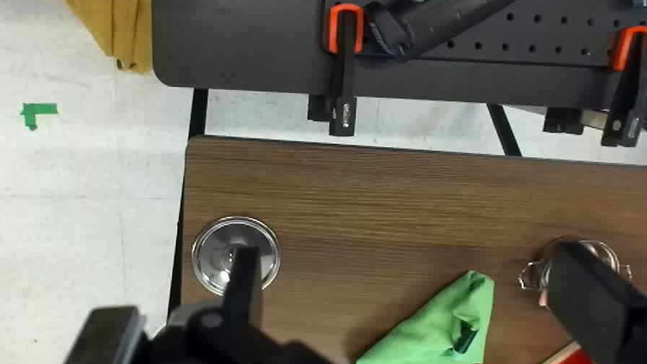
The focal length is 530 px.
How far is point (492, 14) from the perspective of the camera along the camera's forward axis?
508 mm

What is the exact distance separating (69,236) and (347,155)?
96.6 centimetres

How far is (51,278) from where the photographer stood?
130.8 centimetres

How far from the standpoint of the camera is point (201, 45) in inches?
20.46

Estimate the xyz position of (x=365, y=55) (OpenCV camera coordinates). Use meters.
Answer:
(0.042, -0.125, 0.534)

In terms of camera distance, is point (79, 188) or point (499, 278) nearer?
point (499, 278)

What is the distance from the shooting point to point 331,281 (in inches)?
24.31

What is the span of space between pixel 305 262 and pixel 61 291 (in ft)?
3.196

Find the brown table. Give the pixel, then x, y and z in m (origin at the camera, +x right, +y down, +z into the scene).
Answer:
(361, 192), at (0.042, 0.012, 0.593)

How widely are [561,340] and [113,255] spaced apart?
104.6 centimetres

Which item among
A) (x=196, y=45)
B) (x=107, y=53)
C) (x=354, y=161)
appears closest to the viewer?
(x=196, y=45)

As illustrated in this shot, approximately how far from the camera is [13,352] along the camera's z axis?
134.8cm

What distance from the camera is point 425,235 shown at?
0.617 meters

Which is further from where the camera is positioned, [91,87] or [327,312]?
[91,87]

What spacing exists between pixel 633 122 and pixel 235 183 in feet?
1.339

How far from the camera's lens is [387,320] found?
0.641 meters

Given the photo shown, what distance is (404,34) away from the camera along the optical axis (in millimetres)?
487

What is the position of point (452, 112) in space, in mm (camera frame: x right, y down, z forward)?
(322, -172, 1337)
